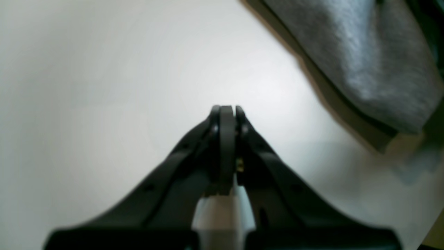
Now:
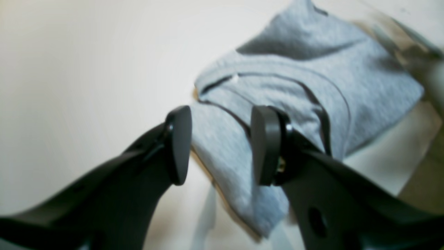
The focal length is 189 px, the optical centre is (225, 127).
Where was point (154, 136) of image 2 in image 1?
on the gripper
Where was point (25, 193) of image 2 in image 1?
out of view
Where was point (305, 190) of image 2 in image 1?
on the gripper
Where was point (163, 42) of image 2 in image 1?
out of view
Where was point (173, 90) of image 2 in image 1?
out of view
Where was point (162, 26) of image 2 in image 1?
out of view
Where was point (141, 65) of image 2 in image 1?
out of view
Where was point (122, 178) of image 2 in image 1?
on the gripper
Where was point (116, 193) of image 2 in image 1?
on the gripper
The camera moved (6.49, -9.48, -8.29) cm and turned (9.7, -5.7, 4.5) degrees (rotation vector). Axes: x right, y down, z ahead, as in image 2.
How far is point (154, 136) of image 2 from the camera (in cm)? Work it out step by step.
Same point in image 1: it moves with the camera, so can't triangulate
Depth ≈ 8.9 cm
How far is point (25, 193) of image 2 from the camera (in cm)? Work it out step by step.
Same point in image 1: out of view, so can't triangulate
Depth ≈ 21.1 cm
